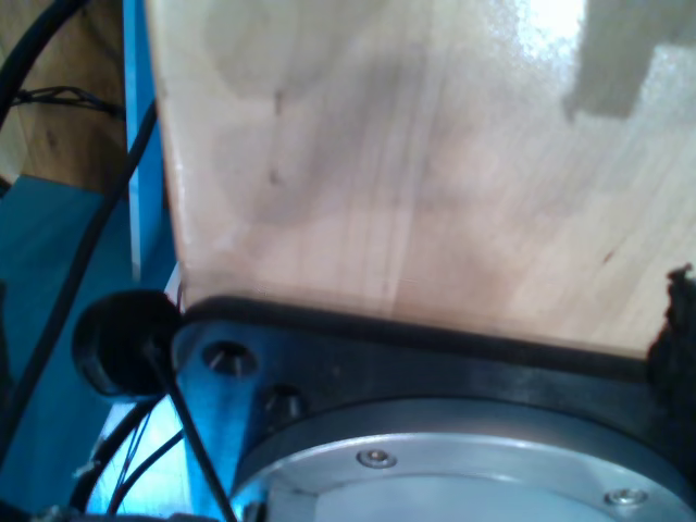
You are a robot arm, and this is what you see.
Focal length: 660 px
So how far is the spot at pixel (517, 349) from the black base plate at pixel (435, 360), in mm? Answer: about 17 mm
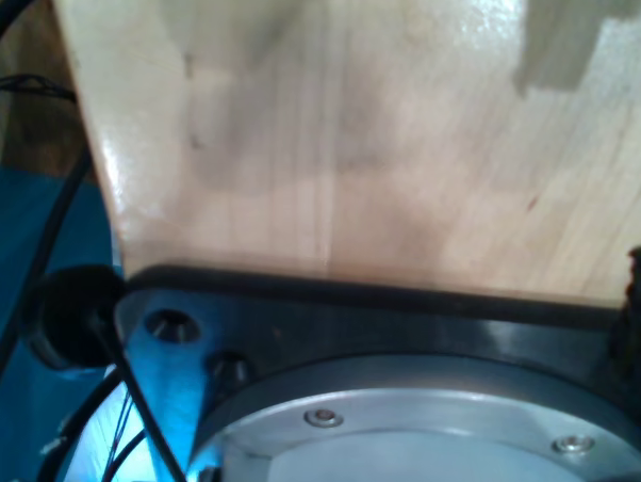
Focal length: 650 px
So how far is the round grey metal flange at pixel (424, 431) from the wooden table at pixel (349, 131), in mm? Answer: about 68 mm
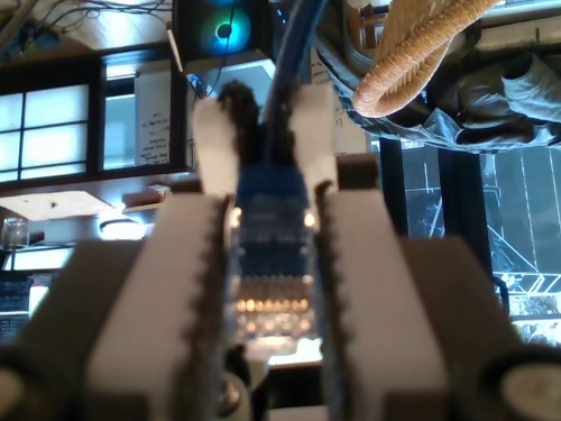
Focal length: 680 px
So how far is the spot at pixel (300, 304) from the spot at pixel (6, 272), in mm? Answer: about 2157 mm
